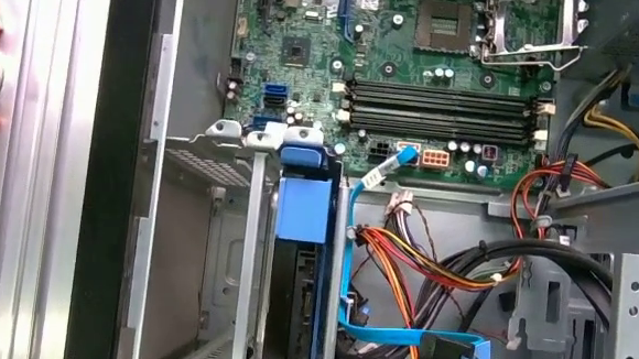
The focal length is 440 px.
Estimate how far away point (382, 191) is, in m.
0.340
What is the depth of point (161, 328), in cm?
24.8
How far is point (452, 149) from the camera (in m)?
0.321
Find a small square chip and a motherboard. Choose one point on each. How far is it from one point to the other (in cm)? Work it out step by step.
Small square chip: at (295, 47), depth ≈ 33.4 cm
Motherboard: at (359, 51), depth ≈ 33.5 cm
Difference across the image ≈ 4.9 cm
Depth difference = 33.5 − 33.4 = 0.1 cm
Total distance = √(difference across the image² + depth difference²) = √(4.9² + 0.1²) = 4.9 cm
